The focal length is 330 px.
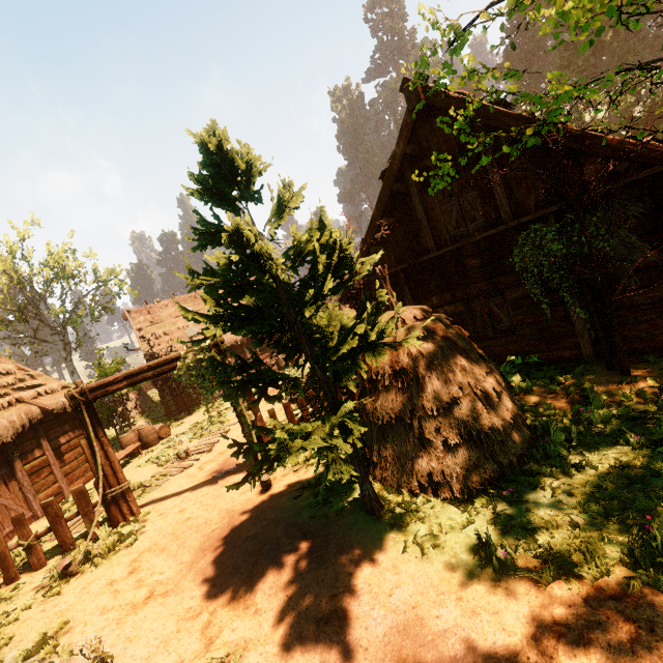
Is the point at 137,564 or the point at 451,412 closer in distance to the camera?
the point at 451,412

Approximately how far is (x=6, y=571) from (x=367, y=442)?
28.5 feet

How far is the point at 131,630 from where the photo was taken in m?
5.02

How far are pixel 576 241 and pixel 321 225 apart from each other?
6.32m

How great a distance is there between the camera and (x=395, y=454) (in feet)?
19.5

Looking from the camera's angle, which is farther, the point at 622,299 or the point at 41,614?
the point at 622,299

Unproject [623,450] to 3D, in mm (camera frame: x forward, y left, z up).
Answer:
(5203, -4577, -1862)

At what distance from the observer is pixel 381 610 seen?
162 inches

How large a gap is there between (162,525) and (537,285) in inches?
423

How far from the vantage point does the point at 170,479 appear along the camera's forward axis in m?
10.6

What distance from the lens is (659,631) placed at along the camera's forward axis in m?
3.04

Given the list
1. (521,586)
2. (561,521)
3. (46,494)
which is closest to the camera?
(521,586)

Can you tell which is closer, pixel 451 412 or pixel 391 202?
pixel 451 412

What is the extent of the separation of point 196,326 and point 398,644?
74.2ft

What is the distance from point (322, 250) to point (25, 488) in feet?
44.1

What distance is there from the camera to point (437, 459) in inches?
216

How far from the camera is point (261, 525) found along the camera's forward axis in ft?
20.6

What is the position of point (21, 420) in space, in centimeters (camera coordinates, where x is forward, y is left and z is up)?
(1129, 1057, -302)

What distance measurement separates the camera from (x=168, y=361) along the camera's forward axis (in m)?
8.38

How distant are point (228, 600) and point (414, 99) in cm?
1094

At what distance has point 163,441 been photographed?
1546 cm

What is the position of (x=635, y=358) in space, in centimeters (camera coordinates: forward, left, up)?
(735, -674, -61)

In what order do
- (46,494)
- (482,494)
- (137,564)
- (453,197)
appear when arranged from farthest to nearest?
(46,494) > (137,564) > (453,197) > (482,494)
